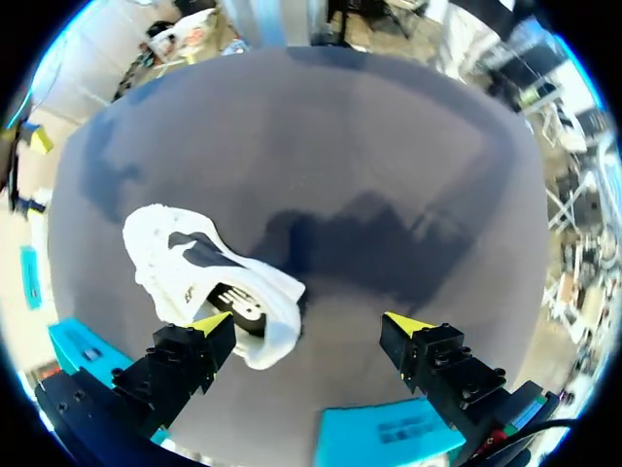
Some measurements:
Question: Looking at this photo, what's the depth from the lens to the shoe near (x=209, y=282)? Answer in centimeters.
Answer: 16.4 centimeters

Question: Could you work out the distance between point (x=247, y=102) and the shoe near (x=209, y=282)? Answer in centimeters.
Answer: 27.1 centimeters

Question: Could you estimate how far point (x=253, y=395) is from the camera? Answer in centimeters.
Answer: 25.7 centimeters

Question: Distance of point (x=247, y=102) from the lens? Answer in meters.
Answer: 0.262 meters

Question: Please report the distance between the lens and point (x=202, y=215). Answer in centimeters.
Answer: 25.7 centimeters

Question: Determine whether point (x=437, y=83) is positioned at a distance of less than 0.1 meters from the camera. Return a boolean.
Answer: false

